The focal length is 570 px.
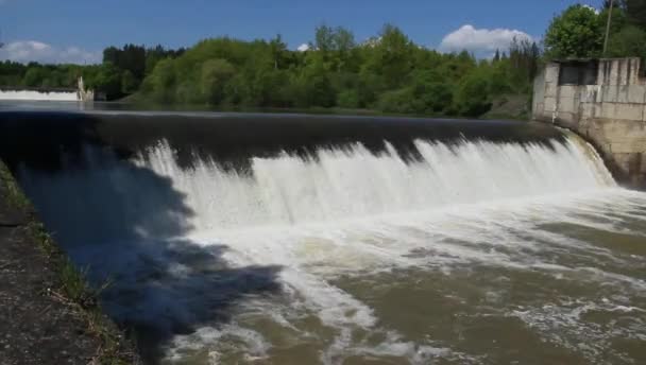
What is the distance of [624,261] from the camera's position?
7.85 metres

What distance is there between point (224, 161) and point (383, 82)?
45192mm

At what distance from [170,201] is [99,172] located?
1.08 m

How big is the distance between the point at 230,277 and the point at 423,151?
6.33 m

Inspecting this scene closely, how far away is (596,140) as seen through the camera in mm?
15516

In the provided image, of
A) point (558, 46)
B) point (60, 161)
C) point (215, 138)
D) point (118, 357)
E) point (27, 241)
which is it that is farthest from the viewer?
point (558, 46)

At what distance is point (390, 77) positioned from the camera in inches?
2190

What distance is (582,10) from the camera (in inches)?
1460

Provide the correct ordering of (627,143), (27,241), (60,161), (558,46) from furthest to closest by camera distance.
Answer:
(558,46) > (627,143) > (60,161) > (27,241)

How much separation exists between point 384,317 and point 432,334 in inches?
21.7

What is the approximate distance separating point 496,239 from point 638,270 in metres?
1.99

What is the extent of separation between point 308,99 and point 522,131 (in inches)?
1521

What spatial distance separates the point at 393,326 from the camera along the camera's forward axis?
18.0 ft

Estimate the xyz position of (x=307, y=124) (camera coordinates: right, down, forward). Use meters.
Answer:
(-0.30, -1.13, 11.21)

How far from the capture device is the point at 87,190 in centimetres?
798

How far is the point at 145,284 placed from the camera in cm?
634

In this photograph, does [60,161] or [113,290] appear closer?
[113,290]

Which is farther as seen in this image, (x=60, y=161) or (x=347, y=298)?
(x=60, y=161)

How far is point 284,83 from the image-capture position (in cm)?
5447

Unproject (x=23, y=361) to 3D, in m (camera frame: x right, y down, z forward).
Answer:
(-1.31, 0.78, 2.51)

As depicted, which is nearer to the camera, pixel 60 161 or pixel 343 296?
pixel 343 296

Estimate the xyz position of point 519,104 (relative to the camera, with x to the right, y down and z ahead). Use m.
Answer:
(13.43, -5.35, 39.22)

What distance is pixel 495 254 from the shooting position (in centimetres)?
796
